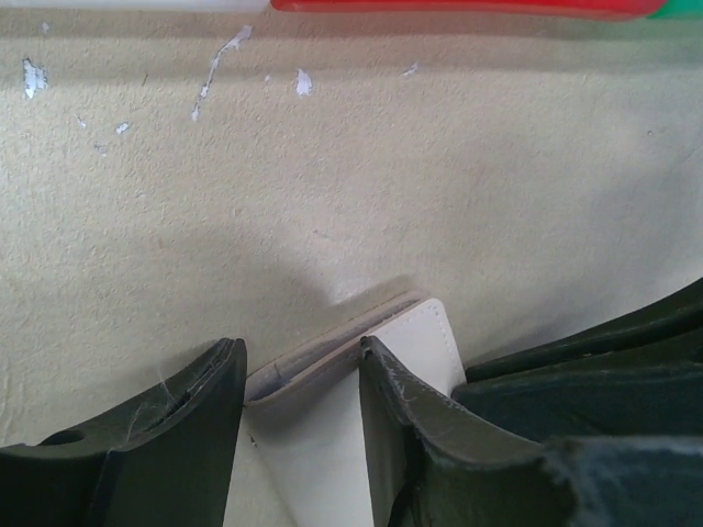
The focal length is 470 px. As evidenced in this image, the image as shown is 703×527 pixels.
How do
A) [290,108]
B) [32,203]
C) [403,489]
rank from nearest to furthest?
[403,489]
[32,203]
[290,108]

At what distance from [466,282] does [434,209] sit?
33 millimetres

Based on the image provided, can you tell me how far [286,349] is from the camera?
15.8cm

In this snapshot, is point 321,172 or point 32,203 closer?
point 32,203

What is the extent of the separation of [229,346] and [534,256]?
128mm

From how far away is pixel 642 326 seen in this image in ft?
0.483

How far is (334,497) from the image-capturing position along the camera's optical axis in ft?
0.573

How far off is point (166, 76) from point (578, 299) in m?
0.183

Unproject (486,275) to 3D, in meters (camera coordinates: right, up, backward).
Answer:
(0.052, -0.004, -0.186)

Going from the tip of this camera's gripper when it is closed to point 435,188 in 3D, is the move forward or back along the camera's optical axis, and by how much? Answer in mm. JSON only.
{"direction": "forward", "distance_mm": 21}

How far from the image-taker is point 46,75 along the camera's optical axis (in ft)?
0.374

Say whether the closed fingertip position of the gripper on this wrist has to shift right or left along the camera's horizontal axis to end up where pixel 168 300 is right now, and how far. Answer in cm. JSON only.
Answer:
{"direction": "left", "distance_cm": 3.9}

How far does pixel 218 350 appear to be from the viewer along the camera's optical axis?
4.91 inches

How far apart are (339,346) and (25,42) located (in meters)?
0.126

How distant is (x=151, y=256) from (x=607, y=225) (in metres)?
0.183

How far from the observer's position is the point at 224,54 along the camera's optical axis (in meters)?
0.130

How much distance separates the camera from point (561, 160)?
0.188 metres

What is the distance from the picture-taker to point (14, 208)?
117 millimetres

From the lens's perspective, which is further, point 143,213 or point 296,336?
point 296,336

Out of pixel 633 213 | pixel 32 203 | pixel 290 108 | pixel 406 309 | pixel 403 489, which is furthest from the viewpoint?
pixel 633 213

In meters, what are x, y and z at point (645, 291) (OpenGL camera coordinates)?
(0.137, -0.013, -0.227)

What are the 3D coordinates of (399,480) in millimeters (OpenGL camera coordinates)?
(8, -35, -75)

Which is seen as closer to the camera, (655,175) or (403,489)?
(403,489)

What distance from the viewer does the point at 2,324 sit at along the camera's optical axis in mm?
122

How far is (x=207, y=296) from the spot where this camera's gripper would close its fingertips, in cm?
3.3

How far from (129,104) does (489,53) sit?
4.66 inches

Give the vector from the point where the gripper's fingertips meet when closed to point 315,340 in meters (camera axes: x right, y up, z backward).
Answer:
(0.004, 0.000, -0.015)
